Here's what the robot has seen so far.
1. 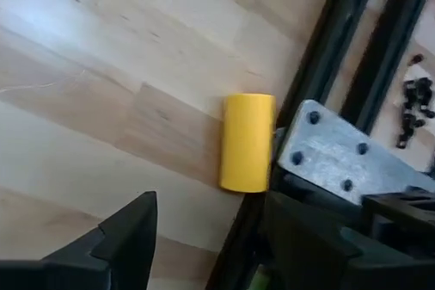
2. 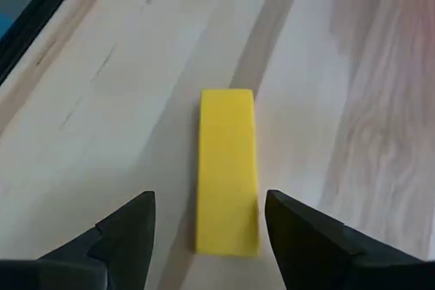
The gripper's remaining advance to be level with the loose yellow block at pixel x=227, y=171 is 1.2 cm.
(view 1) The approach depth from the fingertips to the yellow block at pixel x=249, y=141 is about 6.9 cm.
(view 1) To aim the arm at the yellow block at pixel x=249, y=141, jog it 3.1 cm right and 0.4 cm up.
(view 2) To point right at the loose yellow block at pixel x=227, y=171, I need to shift 0.8 cm right and 0.9 cm up.
